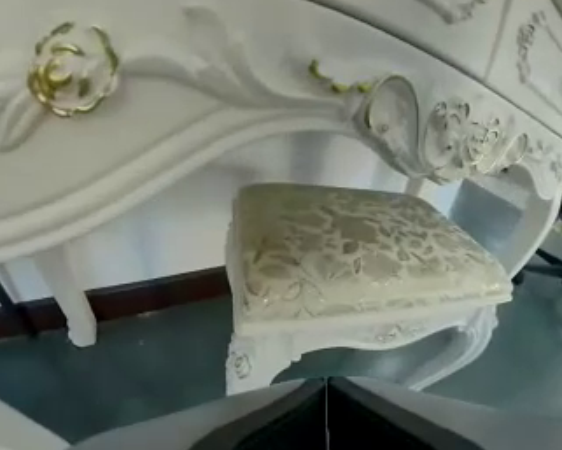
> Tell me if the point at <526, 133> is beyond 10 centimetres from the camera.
yep
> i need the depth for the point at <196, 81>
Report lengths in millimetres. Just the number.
89
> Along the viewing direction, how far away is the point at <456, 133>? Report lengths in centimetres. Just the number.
17.0
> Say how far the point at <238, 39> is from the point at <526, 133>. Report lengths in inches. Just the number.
12.0
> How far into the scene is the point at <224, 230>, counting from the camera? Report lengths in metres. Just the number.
0.632
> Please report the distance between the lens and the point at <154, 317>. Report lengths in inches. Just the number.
24.8
